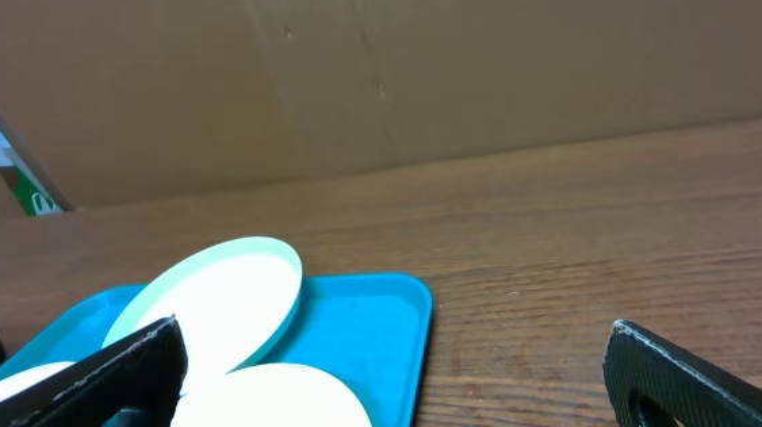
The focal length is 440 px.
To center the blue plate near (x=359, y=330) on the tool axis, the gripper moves 29 mm to the left and 193 mm down.
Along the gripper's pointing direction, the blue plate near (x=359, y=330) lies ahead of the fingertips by 209 mm.
